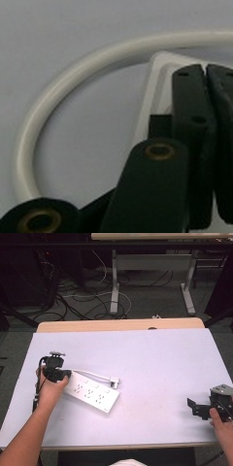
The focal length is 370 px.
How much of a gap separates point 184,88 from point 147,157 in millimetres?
26

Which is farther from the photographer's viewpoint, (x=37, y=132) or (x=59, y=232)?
(x=37, y=132)

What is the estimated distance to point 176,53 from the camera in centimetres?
14.7

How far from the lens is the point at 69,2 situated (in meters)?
0.16

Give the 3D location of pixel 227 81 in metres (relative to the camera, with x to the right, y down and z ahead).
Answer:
(0.029, -0.009, 0.091)

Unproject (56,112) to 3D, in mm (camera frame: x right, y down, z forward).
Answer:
(-22, -2, 144)

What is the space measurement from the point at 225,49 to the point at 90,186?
7.6 cm

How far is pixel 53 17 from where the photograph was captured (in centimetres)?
15.5

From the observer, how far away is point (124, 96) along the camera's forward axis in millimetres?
145

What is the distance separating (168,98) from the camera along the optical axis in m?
0.10

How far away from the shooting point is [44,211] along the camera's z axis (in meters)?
0.07

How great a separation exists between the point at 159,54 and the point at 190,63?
1.1 centimetres

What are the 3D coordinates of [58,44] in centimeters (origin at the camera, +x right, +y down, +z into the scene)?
(-2.3, -2.9, 15.2)

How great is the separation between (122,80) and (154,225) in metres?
0.09

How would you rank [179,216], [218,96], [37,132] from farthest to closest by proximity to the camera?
[37,132]
[218,96]
[179,216]

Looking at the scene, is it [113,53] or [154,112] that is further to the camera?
[113,53]

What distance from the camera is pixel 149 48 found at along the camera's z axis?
0.14 m

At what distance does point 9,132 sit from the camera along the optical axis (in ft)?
0.47

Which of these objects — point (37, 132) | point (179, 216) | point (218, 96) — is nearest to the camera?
point (179, 216)

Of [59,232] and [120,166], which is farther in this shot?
[120,166]

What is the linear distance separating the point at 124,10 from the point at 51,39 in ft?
0.10

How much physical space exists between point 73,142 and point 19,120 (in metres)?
0.02

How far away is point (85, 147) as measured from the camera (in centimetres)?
14.1
